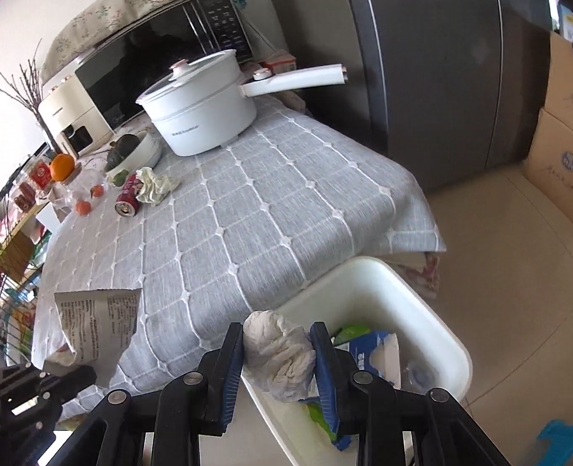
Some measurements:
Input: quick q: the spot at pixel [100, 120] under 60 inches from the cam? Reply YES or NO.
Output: YES
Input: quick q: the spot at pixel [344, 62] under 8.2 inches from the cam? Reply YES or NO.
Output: NO
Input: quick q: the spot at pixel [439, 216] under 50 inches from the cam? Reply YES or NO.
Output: YES
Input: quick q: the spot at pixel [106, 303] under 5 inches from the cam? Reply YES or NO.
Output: NO
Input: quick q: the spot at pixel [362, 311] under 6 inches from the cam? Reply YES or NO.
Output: NO
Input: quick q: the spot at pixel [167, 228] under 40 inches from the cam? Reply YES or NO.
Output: YES
